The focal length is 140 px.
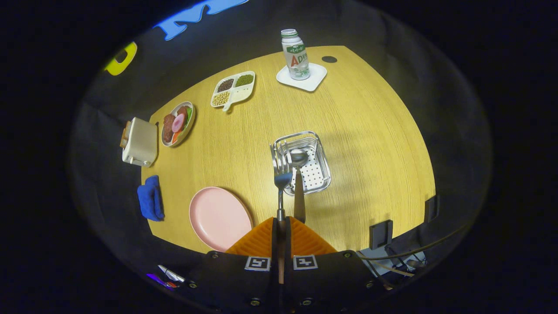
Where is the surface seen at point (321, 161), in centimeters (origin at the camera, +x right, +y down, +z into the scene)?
(8.2, -0.4, 29.1)

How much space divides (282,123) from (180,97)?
1.974 ft

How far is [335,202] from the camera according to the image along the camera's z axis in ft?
0.90

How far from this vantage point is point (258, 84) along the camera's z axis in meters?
0.39

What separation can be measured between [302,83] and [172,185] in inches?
22.51

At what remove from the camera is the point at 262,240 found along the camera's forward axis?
0.10 metres

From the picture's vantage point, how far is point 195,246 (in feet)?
1.06

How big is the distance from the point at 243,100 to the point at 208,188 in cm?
30.7

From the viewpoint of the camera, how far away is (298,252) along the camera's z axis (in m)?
0.08

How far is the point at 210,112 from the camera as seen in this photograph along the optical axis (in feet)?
1.36

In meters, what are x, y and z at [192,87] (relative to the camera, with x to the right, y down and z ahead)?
(-0.435, -0.420, 0.498)

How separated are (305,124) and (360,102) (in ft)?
0.56

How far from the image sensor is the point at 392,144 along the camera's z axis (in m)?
0.26

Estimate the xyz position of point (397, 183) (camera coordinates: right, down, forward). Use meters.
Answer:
(0.264, 0.054, 0.245)

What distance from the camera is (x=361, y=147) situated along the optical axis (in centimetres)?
28.3

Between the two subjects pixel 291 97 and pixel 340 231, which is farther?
pixel 291 97

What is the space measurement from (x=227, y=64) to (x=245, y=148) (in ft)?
1.56

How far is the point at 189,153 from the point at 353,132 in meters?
0.48

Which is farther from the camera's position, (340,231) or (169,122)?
(169,122)

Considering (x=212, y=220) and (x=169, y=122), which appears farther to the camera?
(x=169, y=122)

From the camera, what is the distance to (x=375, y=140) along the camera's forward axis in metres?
0.28
